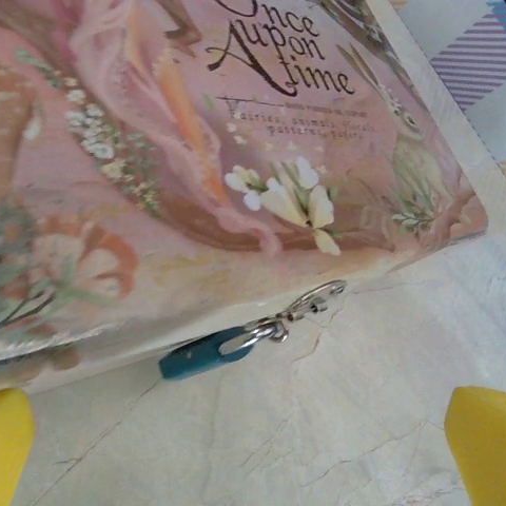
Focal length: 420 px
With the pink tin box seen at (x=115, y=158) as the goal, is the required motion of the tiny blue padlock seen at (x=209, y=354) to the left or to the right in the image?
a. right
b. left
b. left
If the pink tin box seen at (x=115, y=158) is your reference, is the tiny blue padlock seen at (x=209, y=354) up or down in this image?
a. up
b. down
b. down
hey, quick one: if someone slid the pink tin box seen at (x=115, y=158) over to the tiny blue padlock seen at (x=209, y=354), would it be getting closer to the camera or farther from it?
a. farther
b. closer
a. farther
